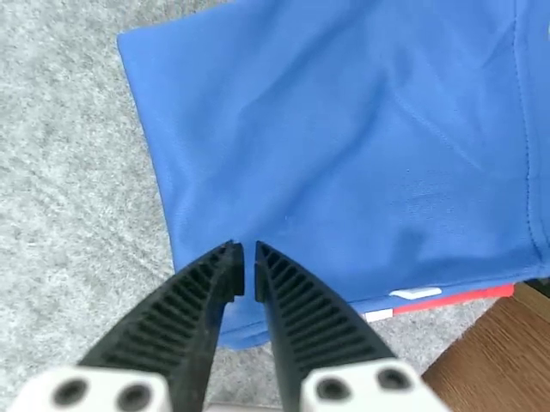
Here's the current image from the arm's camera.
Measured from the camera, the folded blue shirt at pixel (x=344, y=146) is 17.5 centimeters away.
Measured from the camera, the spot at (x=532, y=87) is 16.7 centimeters away.
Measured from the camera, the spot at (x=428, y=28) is 16.0 centimeters away.
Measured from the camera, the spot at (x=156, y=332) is 9.1 centimeters away.
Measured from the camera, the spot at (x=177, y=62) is 17.1 centimeters away.
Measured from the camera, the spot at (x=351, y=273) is 18.4 centimeters away.
